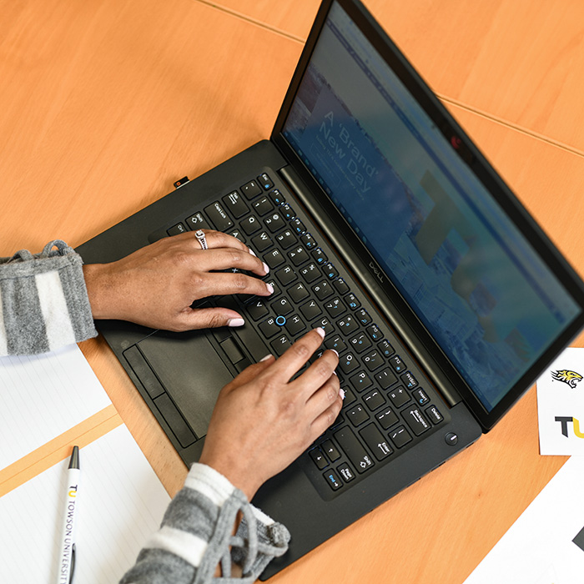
object length the laptop hinge (millimeters):
267
estimated width of the pen located at (68,521) (millimeters):
10
real-world larger the laptop keyboard/the keyboard key located at (354,450):
laptop keyboard
the laptop hinge depth value (millimeters):
889
